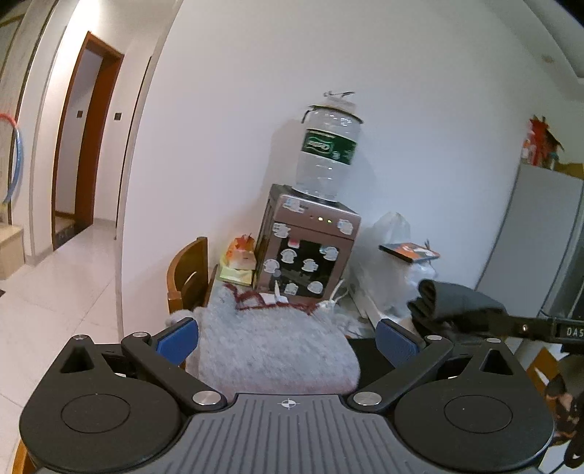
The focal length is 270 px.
### Is it the case that the spot at pixel 211,119 lies farther from the camera than the folded grey sweater at 272,346? (Y/N)
Y

### How far away does the spot at pixel 83,296 sit from the point where this was shot?
160.6 cm

### I need to know if the spot at pixel 103,146 is closer than 500 cm to the camera. (Y/N)
Y

### what depth is the spot at pixel 196,268 at
80.9 cm

### Measure the spot at pixel 61,267 to the folded grey sweater at 272,346, straight line.
240.5 cm

### So how far away from us is the spot at pixel 481,311 in this picture?
47.2 cm

